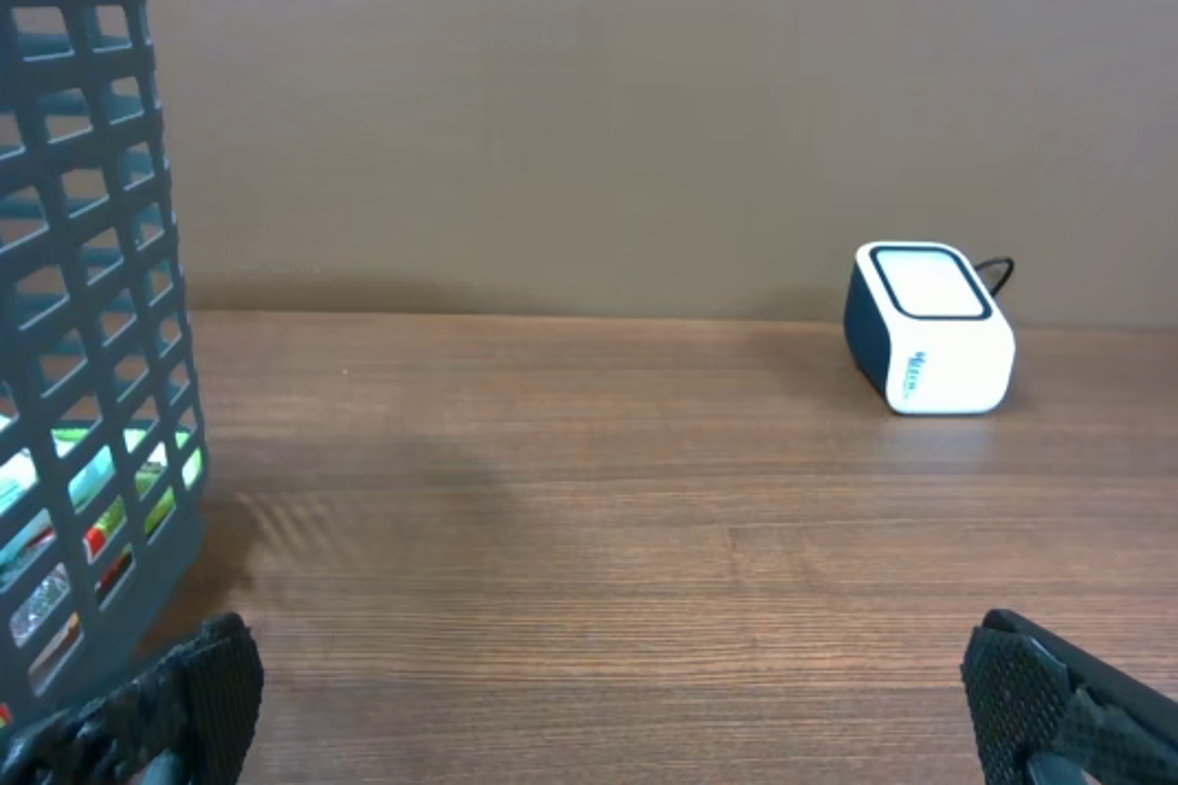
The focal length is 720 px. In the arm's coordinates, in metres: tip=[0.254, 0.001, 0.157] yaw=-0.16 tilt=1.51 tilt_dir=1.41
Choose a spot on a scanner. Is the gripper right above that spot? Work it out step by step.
Scanner: at (928, 330)
Where the gripper would land: below the image
Offset right in the image ≈ 0.214 m
Offset up in the image ≈ 0.372 m
Image right, in the arm's axes = (cos(yaw), sin(yaw)) = (cos(-0.16), sin(-0.16)) = (0.987, -0.159)
Image up, in the arm's axes = (-sin(yaw), cos(yaw)) = (0.159, 0.987)
Move = offset right * image right + offset up * image up = 0.214 * (0.987, -0.159) + 0.372 * (0.159, 0.987) = (0.270, 0.333) m
Goal = tip + move = (0.254, 0.001) + (0.270, 0.333) = (0.524, 0.334) m
Length of the move = sqrt(0.270^2 + 0.333^2) = 0.429 m
Lined up (within 0.02 m)? 0.429 >= 0.02, so no
